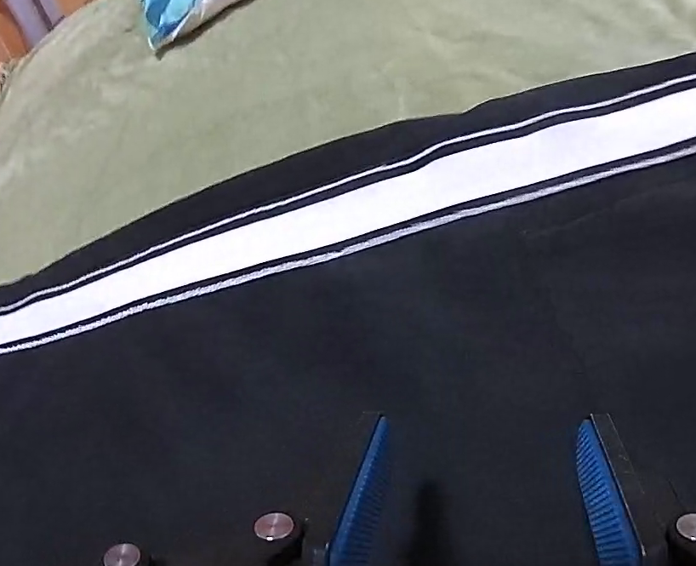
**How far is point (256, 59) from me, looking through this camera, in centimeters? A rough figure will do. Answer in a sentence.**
From the viewpoint of this photo, point (256, 59) is 48 centimeters away.

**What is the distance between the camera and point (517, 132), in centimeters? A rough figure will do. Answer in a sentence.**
Point (517, 132) lies at roughly 25 centimeters from the camera.

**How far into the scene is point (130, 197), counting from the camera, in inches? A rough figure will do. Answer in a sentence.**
In camera coordinates, point (130, 197) has a depth of 16 inches.

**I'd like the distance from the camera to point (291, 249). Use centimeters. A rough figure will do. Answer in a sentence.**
In camera coordinates, point (291, 249) has a depth of 27 centimeters.

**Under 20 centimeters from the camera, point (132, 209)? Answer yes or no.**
No.

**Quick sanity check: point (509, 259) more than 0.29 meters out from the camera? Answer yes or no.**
No.

